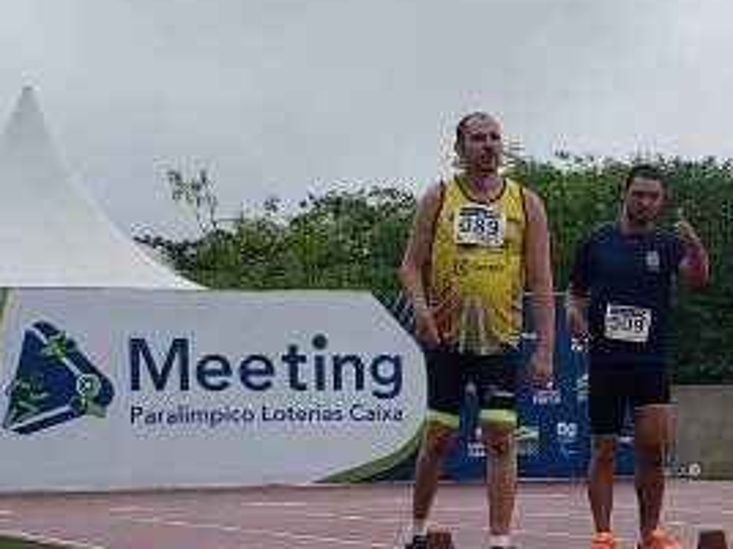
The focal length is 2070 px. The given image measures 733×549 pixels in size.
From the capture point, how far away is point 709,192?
179ft

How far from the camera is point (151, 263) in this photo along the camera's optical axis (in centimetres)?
2814

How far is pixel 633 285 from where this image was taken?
9338 mm

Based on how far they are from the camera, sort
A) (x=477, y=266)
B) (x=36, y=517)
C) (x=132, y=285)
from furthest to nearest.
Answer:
(x=132, y=285) > (x=36, y=517) > (x=477, y=266)

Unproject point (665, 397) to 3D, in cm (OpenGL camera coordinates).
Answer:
(136, -56, -935)

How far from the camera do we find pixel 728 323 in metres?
47.4

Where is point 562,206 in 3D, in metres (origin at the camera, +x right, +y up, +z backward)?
(5.81, 2.05, -61.70)

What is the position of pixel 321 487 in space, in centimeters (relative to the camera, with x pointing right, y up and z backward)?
(-45, -219, -2150)

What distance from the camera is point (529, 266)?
880cm

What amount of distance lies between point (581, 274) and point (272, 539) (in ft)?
9.41

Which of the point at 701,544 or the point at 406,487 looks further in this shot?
the point at 406,487

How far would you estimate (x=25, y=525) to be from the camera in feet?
45.8

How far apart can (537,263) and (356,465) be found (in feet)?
44.4

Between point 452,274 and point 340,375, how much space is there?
13.9 metres

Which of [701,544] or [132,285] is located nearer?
[701,544]

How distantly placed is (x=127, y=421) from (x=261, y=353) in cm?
156

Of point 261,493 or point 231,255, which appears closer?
point 261,493

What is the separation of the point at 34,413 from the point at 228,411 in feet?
6.34

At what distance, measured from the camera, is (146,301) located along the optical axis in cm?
2177

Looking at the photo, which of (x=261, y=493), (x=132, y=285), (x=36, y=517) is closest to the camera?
(x=36, y=517)

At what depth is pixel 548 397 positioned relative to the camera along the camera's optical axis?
909 inches

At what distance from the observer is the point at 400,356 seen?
22491mm

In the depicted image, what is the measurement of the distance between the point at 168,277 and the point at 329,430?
651 cm
